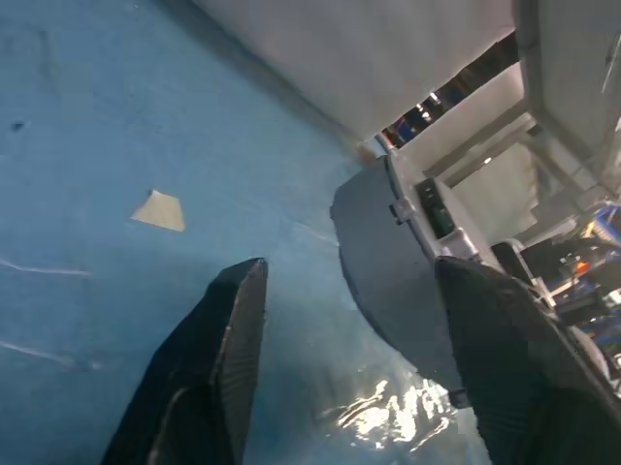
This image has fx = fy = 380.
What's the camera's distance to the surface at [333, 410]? 0.201 m.
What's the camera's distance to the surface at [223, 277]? 0.088 m.
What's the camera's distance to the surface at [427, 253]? 0.105 m.
